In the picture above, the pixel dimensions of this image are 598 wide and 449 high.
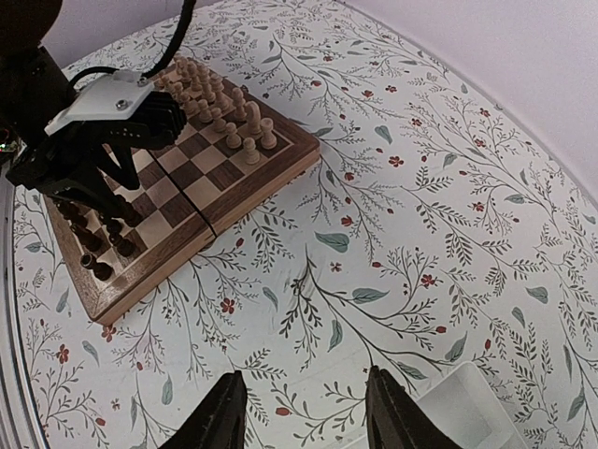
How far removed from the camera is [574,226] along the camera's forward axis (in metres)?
0.298

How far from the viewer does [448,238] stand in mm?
296

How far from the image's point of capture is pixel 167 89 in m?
0.382

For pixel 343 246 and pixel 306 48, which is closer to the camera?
pixel 343 246

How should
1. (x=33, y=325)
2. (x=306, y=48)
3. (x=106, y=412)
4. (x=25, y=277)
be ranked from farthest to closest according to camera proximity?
1. (x=306, y=48)
2. (x=25, y=277)
3. (x=33, y=325)
4. (x=106, y=412)

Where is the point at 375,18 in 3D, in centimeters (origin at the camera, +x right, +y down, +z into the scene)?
(15.9, -43.5, 57.2)

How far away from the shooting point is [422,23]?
479mm

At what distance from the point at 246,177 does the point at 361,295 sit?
15.5 cm

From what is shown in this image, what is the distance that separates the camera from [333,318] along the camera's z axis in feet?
0.855

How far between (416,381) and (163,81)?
471 millimetres

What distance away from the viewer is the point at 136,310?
0.264m

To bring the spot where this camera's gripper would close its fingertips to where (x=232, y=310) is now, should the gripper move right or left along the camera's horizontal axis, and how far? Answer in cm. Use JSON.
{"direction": "left", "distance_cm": 6.1}

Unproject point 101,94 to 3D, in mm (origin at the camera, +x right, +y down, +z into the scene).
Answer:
(-124, -80, 161)

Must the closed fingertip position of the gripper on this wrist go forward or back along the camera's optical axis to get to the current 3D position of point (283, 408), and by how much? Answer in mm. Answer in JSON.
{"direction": "forward", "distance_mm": 130}

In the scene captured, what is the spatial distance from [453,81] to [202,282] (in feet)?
1.511

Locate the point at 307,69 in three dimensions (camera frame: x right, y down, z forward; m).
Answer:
(0.011, -0.229, 0.442)

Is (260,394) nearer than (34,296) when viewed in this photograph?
Yes

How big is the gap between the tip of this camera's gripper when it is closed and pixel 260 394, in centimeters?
16.4

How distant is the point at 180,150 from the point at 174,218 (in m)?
0.088

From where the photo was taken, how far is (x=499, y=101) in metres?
0.414

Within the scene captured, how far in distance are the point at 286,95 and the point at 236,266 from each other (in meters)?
0.247

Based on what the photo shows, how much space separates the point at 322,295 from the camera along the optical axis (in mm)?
272

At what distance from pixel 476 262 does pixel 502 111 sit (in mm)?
276

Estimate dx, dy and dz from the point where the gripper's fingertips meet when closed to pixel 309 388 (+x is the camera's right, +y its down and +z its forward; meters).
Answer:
(0.006, 0.080, 0.138)

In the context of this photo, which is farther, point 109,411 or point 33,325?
point 33,325

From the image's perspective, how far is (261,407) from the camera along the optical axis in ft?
0.734

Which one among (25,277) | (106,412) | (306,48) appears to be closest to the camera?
(106,412)
